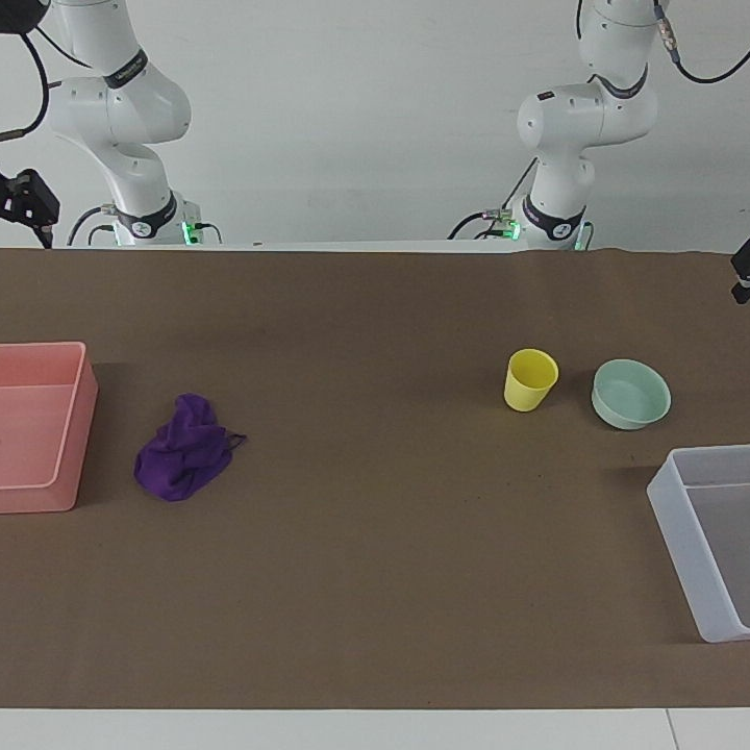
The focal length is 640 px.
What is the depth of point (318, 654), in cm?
81.6
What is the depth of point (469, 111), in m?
1.691
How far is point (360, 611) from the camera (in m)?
0.849
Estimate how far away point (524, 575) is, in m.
0.880
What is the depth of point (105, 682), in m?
0.791
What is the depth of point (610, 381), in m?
1.053
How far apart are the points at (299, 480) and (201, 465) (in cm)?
14.7
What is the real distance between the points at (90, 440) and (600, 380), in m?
0.815
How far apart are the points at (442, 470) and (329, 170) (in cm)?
114.2
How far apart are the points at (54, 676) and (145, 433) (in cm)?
35.1
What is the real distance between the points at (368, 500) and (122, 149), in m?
0.773
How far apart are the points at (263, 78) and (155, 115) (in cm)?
60.8
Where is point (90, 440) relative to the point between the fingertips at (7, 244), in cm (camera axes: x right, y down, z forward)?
-0.4, 25.0, 24.8
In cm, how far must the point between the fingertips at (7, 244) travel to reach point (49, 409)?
35.5
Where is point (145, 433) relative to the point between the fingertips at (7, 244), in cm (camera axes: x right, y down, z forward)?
7.7, 24.2, 26.0
